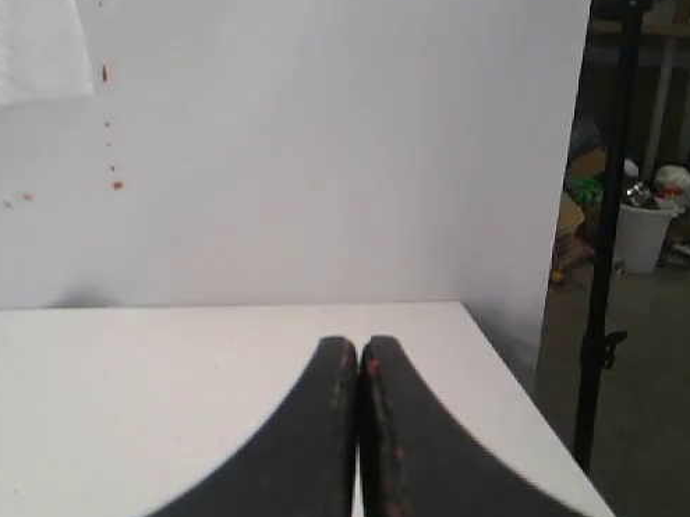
depth to the black stand at column 607, row 202: 76.0 cm
camera-to-pixel column 435, row 400 distance: 9.4 cm
proximity winner pixel column 46, row 369 vs pixel column 639, row 367: pixel column 46, row 369
